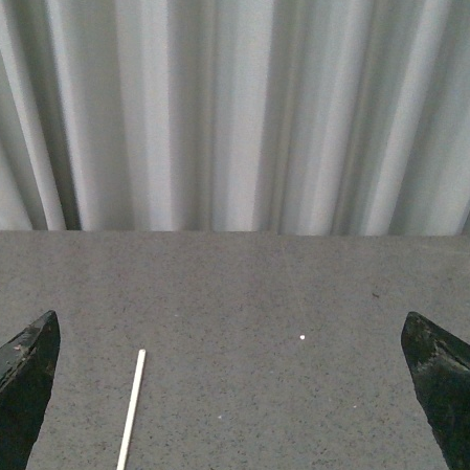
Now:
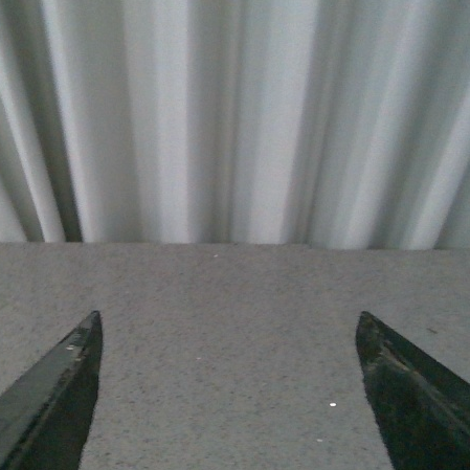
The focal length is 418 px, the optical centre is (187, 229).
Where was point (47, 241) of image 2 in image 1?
[50, 229]
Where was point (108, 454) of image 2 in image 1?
[99, 382]
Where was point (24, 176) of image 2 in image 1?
[31, 171]
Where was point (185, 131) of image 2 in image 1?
[168, 131]
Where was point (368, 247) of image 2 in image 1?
[330, 233]
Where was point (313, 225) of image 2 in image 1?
[283, 215]
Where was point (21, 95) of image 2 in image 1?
[30, 101]
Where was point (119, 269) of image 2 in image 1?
[112, 250]
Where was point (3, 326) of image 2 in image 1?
[13, 293]
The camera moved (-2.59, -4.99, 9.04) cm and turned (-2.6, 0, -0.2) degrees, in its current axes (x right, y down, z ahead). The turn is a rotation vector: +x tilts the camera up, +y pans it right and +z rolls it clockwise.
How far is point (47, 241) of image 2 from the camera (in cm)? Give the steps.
In image 1: (50, 229)
Lens distortion: small
With the camera's turn undone = (50, 229) rotated by (2.6, 0, 0.2) degrees = (50, 210)
Shift in y = 210 - 241 = -31 px
Pixels from centre = 210 - 229 = -19 px
Depth = (focal length × move down - pixels from centre × move ahead) / shift = (418 × (-4.99) - (-19) × 9.04) / (-31) = (-2085.82 - (-171.76)) / (-31) = -1914.06 / (-31) = 61.7 cm
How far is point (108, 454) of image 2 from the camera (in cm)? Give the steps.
In image 1: (99, 382)
Lens distortion: small
With the camera's turn undone = (99, 382) rotated by (2.6, 0, 0.2) degrees = (100, 361)
Shift in y = 361 - 454 = -93 px
Pixels from centre = 361 - 229 = 132 px
Depth = (focal length × move down - pixels from centre × move ahead) / shift = (418 × (-4.99) - 132 × 9.04) / (-93) = (-2085.82 - 1193.28) / (-93) = -3279.1 / (-93) = 35.3 cm
